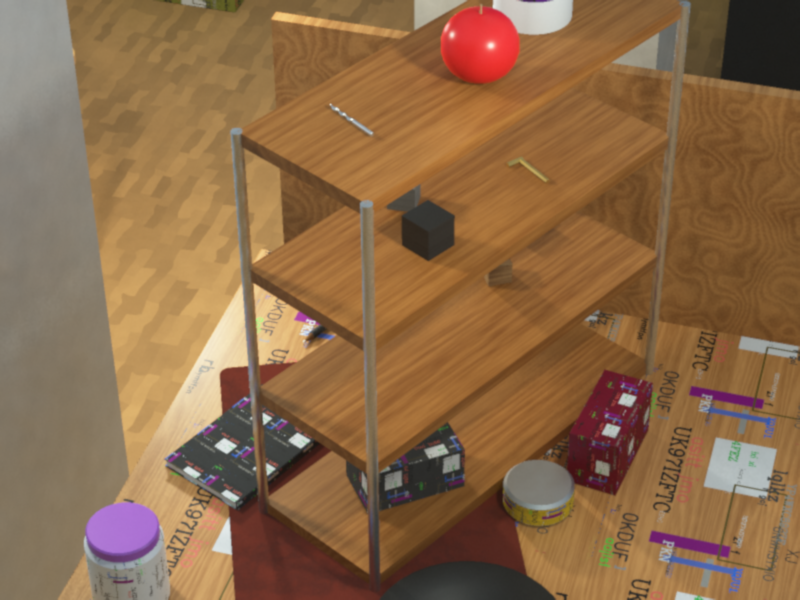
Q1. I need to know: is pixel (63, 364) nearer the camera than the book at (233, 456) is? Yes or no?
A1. no

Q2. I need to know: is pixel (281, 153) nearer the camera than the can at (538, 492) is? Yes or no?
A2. yes

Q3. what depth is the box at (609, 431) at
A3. Around 2.31 metres.

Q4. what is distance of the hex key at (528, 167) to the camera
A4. The hex key at (528, 167) sits about 2.22 metres away.

